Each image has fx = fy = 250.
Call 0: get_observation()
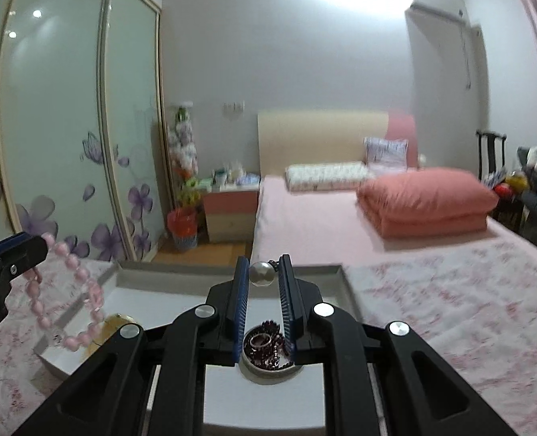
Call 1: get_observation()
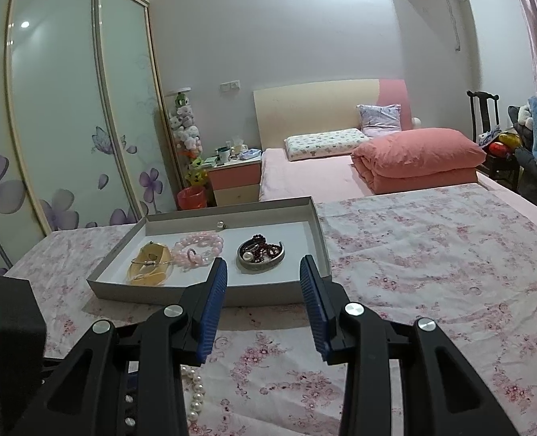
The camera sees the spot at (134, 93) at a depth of 157 centimetres.
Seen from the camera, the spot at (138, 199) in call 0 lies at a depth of 166 centimetres.
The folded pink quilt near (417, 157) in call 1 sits 99 centimetres from the camera.
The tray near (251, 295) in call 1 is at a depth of 25 centimetres.
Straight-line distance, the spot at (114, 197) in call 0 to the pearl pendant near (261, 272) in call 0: 158 centimetres.
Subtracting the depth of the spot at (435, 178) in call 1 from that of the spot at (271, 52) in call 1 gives 82 centimetres.
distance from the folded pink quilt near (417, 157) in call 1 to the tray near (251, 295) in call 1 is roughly 109 centimetres
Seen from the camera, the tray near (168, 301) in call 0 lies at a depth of 29 centimetres.
